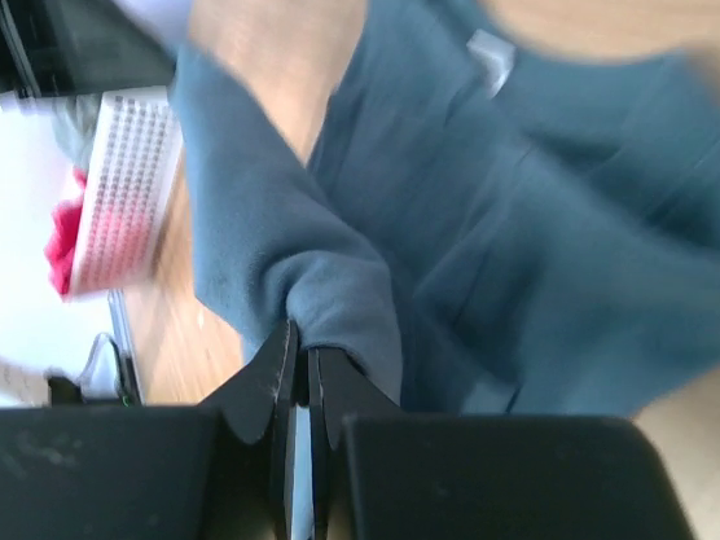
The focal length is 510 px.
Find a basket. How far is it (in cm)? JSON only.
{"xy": [130, 188], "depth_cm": 61.6}
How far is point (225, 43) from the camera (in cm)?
54.5
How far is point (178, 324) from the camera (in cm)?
59.5
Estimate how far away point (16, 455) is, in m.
0.033
